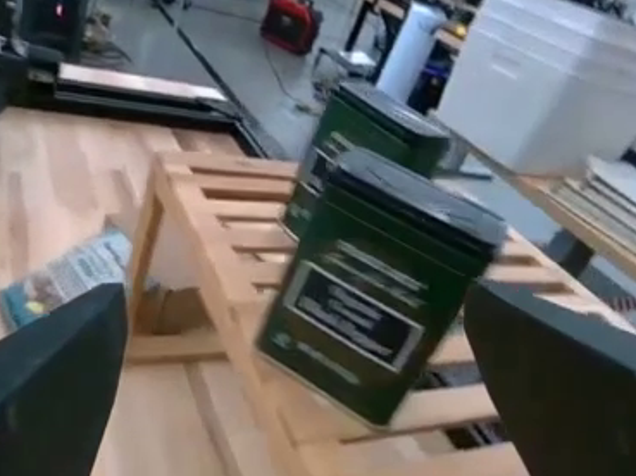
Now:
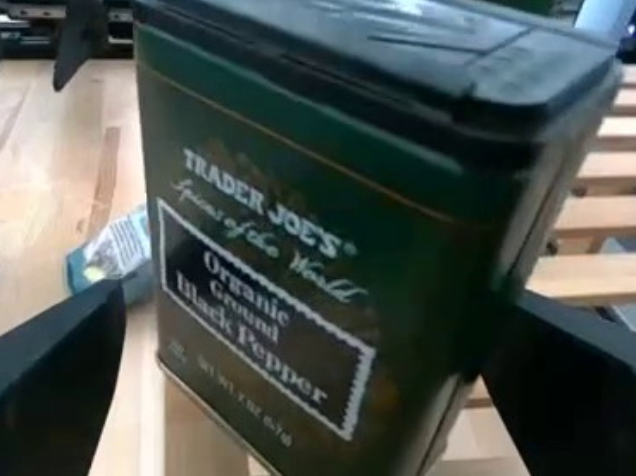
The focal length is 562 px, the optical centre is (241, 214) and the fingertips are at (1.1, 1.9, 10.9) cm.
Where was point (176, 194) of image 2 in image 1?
[323, 259]
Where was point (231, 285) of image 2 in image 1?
[347, 302]
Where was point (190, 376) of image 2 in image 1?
[285, 355]
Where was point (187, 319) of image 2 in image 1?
[300, 322]
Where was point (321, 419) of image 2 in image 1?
[383, 364]
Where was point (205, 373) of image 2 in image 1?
[302, 351]
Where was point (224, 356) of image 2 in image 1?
[325, 339]
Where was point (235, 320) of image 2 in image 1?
[343, 320]
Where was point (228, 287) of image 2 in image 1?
[344, 303]
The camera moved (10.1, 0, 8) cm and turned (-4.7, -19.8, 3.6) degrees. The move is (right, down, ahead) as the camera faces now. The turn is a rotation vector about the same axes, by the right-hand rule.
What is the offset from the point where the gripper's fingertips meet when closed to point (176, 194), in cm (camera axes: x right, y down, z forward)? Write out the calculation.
Match in image 1: (323, 259)
Lens distortion: small
Corrected for the turn = (323, 259) rotated by (4.7, 19.8, -3.6) degrees = (542, 203)
Parallax in x = 542 - 176 = 366 px
Pixels from centre = 542 - 241 = 301 px
Depth = (focal length * move right - pixels from centre * move ahead) / parallax = (562 * 10.1 - 301 * 8) / 366 = (5676.2 - 2408) / 366 = 3268.2 / 366 = 8.9 cm
Right of the camera = (x - centre x) * depth / focal length = (176 - 241) * 8.9 / 562 = -1.0 cm
Down from the camera = (y - centre y) * depth / focal length = (194 - 214) * 8.9 / 562 = -0.3 cm
From the fingertips = (right, down, depth) - fingertips = (-1.0, -0.3, 8.9) - (1.1, 1.9, 10.9) = (-2.1, -2.2, -2.0) cm
If I closed now, would that point be between the fingertips? no
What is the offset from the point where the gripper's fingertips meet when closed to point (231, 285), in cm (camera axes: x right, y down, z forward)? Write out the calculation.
Match in image 1: (347, 302)
Lens distortion: small
Corrected for the turn = (347, 302) rotated by (4.7, 19.8, -3.6) degrees = (574, 249)
Parallax in x = 574 - 231 = 343 px
Pixels from centre = 574 - 241 = 333 px
Depth = (focal length * move right - pixels from centre * move ahead) / parallax = (562 * 10.1 - 333 * 8) / 343 = (5676.2 - 2664) / 343 = 3012.2 / 343 = 8.8 cm
Right of the camera = (x - centre x) * depth / focal length = (231 - 241) * 8.8 / 562 = -0.2 cm
Down from the camera = (y - centre y) * depth / focal length = (285 - 214) * 8.8 / 562 = 1.1 cm
From the fingertips = (right, down, depth) - fingertips = (-0.2, 1.1, 8.8) - (1.1, 1.9, 10.9) = (-1.3, -0.8, -2.1) cm
If I closed now, would that point be between the fingertips? maybe
